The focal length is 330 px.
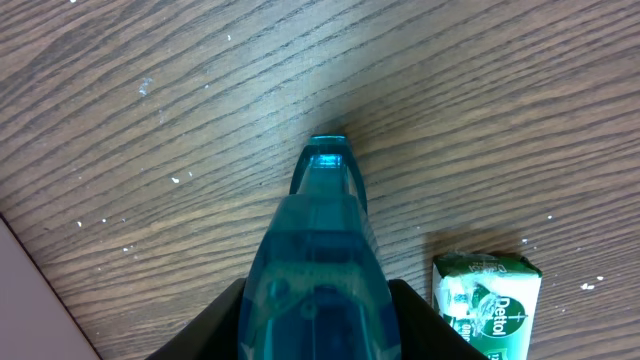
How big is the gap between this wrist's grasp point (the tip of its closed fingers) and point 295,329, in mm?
33

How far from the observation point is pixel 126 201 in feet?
0.676

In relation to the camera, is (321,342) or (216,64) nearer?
(321,342)

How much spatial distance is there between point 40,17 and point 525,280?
30.4cm

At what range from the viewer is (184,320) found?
23.0cm

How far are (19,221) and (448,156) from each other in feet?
0.914

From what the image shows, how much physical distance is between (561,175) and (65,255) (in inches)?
12.61

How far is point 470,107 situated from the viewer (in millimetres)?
178

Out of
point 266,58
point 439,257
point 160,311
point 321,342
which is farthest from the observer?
point 160,311

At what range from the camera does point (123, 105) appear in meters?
0.189

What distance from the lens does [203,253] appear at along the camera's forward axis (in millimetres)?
214

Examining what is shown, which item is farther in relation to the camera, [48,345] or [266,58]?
[48,345]

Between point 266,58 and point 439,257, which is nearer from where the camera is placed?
point 266,58

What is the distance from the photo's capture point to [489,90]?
17.5cm

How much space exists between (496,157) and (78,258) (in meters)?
0.277

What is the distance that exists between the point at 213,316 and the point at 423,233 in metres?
0.158

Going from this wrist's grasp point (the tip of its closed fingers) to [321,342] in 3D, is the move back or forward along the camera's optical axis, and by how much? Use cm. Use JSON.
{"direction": "back", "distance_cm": 3.3}

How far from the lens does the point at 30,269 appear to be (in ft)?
0.697

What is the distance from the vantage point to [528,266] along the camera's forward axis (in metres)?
0.185

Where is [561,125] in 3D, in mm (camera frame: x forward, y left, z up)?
(178, -135, 29)

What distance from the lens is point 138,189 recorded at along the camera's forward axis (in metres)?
0.203

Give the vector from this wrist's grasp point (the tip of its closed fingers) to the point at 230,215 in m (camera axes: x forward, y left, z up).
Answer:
(0.110, 0.054, 0.012)

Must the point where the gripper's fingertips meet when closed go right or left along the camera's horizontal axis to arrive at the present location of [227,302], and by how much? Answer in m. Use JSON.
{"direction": "left", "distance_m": 0.021}

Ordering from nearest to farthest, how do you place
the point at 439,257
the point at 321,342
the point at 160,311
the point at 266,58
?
the point at 321,342, the point at 266,58, the point at 439,257, the point at 160,311

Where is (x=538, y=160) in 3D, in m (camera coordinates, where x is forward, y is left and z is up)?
(0.184, -0.127, 0.010)

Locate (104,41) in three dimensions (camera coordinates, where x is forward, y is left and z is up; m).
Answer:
(0.179, 0.119, 0.076)

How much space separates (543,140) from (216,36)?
190mm
